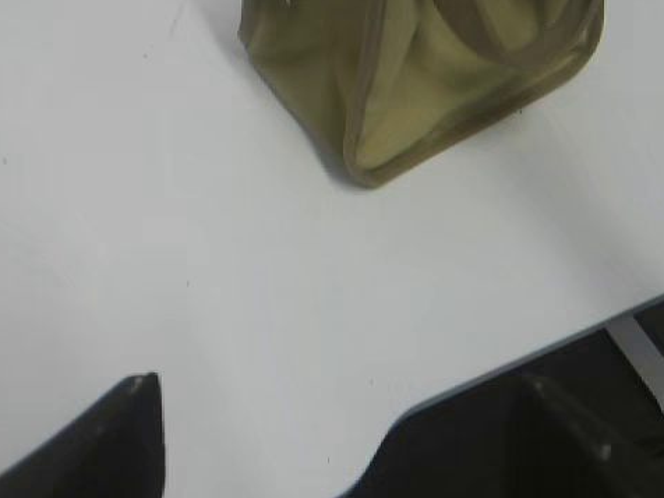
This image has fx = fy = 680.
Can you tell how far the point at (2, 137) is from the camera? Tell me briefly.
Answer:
Maybe 41.8 centimetres.
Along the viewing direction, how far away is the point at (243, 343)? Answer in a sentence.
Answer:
The camera is 36.0 centimetres from the point at (243, 343).
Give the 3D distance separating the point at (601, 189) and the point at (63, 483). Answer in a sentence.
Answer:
My estimate is 41.5 centimetres.
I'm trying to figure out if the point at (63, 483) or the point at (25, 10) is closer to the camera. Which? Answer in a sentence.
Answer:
That's the point at (63, 483).
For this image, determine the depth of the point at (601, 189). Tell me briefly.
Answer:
43.8 centimetres, roughly.
